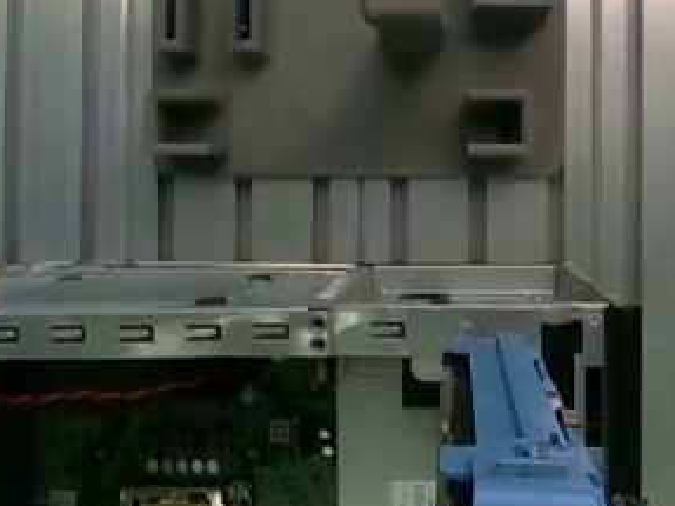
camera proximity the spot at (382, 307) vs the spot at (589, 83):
the spot at (382, 307)
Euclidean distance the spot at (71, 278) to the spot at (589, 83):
261 mm
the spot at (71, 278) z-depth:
412 mm
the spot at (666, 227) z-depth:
457 mm
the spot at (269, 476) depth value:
474 mm
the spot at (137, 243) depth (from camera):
489 mm
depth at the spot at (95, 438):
482 mm
